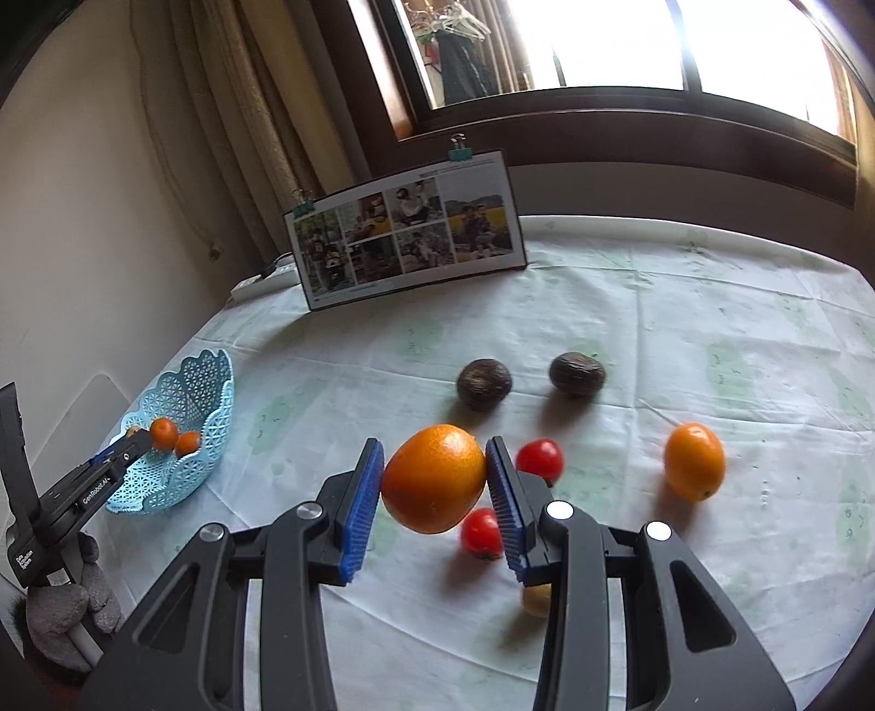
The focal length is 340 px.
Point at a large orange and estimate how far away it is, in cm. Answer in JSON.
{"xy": [433, 478], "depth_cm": 10.4}
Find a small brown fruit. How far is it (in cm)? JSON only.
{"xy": [535, 599], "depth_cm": 11.5}
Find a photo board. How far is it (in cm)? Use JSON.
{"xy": [407, 242], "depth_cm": 38.3}
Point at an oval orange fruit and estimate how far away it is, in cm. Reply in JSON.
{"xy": [695, 461], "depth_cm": 12.5}
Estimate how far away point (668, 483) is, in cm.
14.8
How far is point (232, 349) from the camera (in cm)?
43.4
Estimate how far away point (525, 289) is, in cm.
33.3
